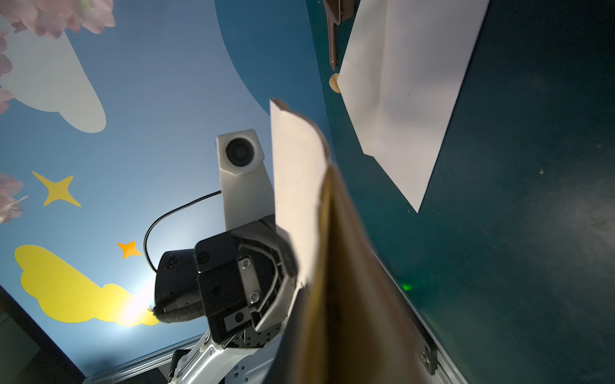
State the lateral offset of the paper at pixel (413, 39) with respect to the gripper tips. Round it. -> right 0.09m
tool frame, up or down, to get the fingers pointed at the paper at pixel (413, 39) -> up
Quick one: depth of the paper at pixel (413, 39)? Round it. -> 0.19m
